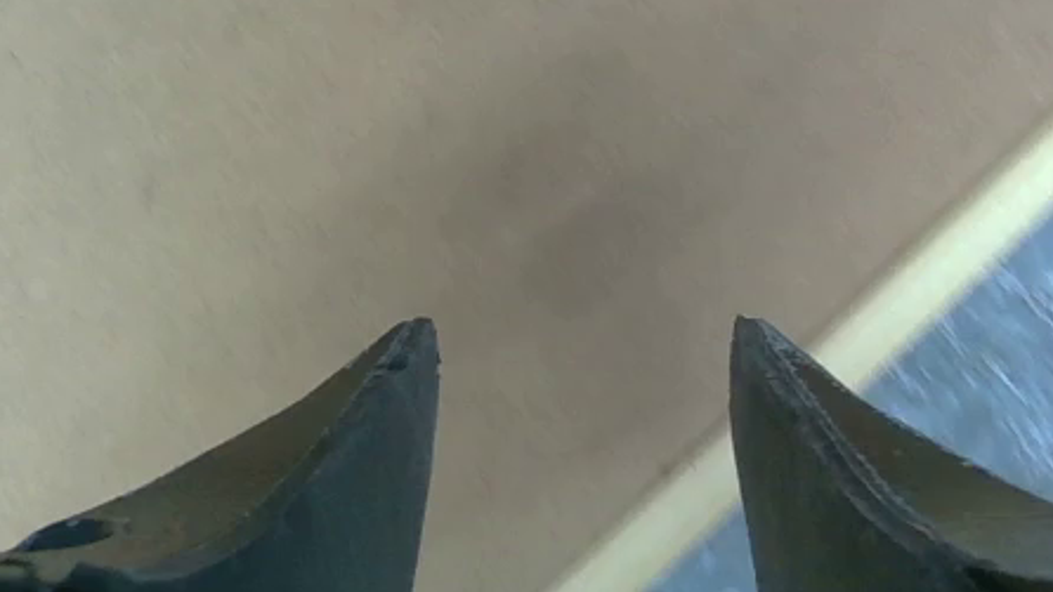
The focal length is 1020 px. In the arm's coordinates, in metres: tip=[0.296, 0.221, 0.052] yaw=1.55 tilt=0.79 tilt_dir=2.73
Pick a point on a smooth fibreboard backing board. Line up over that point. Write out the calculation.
Smooth fibreboard backing board: at (216, 8)
Going straight down, the gripper lands at: (508, 284)
Gap right in the picture ≈ -0.047 m
Gap up in the picture ≈ 0.048 m
Picture right, in the arm's axes = (cos(yaw), sin(yaw)) = (cos(1.55), sin(1.55)) = (0.021, 1.000)
Picture up, in the arm's axes = (-sin(yaw), cos(yaw)) = (-1.000, 0.021)
Move = gap right × picture right + gap up × picture up = -0.047 × (0.021, 1.000) + 0.048 × (-1.000, 0.021) = (-0.049, -0.046) m
Goal = tip + move = (0.296, 0.221) + (-0.049, -0.046) = (0.247, 0.175) m
Length of the move = √((-0.049)² + (-0.046)²) = 0.067 m
Already lined up (within 0.02 m)? 0.067 ≥ 0.02, so no
